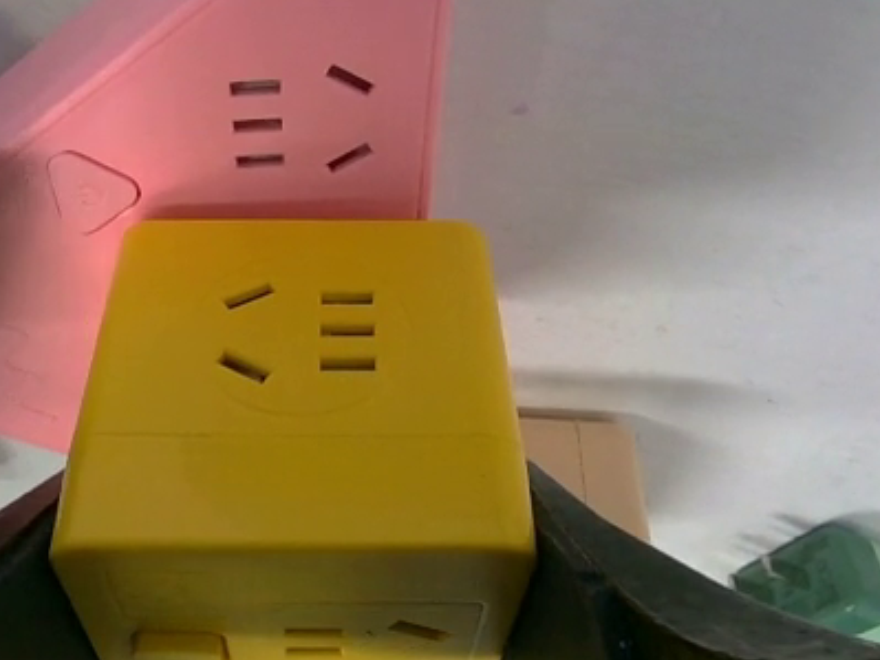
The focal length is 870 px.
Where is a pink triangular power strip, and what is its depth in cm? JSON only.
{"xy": [256, 73], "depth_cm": 12.4}
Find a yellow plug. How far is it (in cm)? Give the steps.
Position in the image: (296, 535)
Edges: (69, 470), (523, 470)
Size in pixels = 523 - 69 = 454 px
Physical size ~ 5.6 cm
Distance = focal length * physical size / size in pixels = 870 * 5.6 / 454 = 10.7 cm
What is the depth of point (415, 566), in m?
0.103
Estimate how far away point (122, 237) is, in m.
0.132
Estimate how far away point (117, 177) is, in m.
0.134
